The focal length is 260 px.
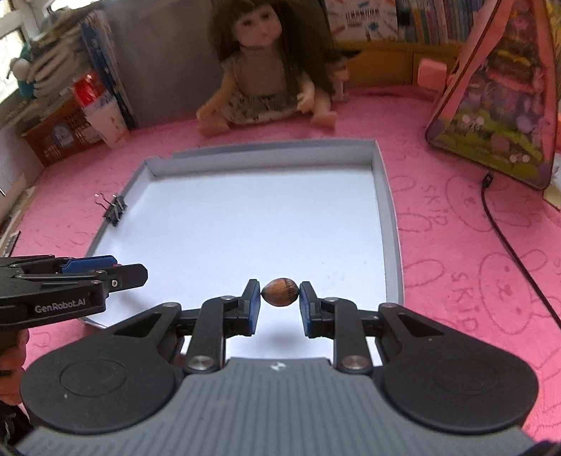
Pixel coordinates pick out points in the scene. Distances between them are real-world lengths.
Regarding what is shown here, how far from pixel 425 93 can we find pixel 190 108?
1.425 feet

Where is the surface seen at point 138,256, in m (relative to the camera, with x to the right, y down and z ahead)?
(-0.155, 0.032, 0.260)

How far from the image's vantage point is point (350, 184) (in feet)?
0.89

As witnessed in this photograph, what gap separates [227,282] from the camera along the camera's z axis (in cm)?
22.7

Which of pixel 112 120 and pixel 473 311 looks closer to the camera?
pixel 473 311

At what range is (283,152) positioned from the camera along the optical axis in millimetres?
290

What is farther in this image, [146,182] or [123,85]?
[123,85]

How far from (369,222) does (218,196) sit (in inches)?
6.56

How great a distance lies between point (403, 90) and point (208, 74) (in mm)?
348

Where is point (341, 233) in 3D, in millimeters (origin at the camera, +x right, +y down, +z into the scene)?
(55, 5, 237)

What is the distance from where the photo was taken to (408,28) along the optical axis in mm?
309

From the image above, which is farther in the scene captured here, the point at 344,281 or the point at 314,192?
the point at 314,192

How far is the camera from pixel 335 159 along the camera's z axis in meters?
0.29

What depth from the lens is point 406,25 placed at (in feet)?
1.00

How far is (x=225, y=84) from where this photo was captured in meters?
0.37

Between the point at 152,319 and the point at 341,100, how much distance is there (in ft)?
1.34

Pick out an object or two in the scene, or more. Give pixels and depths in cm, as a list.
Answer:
- brown nut (281, 292): 14.4 cm

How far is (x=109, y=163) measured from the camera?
430mm
